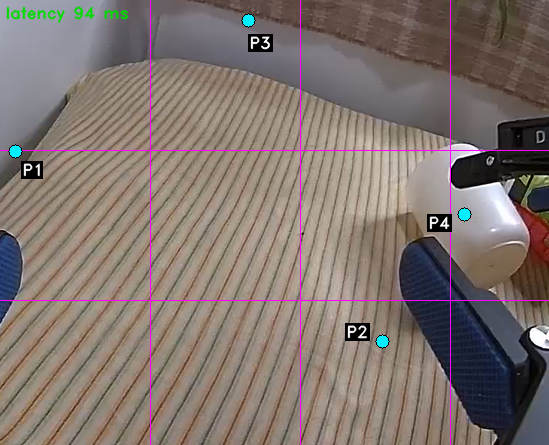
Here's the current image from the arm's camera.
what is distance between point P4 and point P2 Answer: Straight line: 10.1 cm.
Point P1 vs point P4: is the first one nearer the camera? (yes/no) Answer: no
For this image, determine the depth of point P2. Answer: It's roughly 28.8 cm from the lens.
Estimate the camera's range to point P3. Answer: I'd estimate 48.5 cm.
